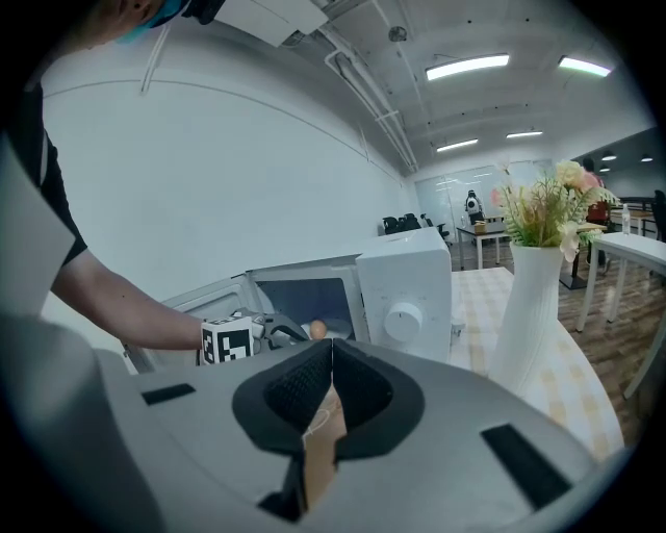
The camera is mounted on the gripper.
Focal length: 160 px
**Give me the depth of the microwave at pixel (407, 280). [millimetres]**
144 mm from the camera.

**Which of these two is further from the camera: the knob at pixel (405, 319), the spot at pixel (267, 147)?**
The spot at pixel (267, 147), it's more distant.

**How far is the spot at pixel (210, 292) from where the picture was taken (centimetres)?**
Around 31.5 cm.

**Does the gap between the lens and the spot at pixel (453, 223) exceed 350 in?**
no

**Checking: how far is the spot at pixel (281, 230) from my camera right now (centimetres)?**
Somewhere near 90.9 cm.

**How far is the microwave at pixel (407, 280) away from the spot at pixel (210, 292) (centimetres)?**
Approximately 40.0 cm.

